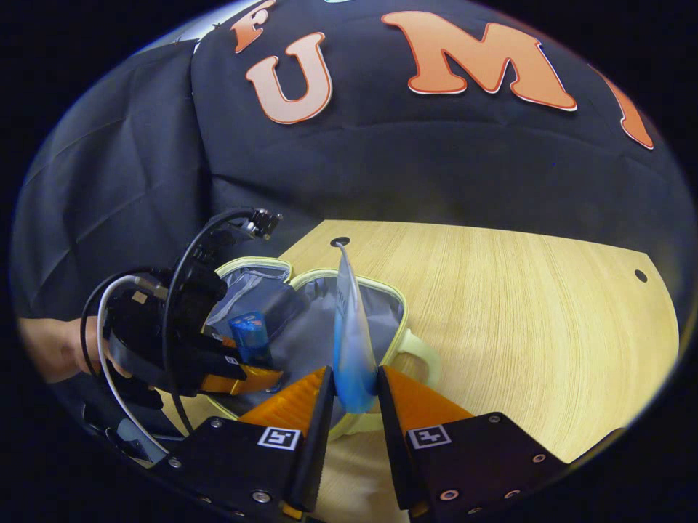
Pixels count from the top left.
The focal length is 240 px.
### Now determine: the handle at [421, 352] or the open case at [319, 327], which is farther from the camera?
the open case

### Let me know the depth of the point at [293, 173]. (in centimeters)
58.7 cm

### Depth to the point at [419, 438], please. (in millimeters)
58 mm

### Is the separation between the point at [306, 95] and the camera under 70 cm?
yes

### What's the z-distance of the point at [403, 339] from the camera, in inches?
10.5 in

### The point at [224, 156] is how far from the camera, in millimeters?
603 mm

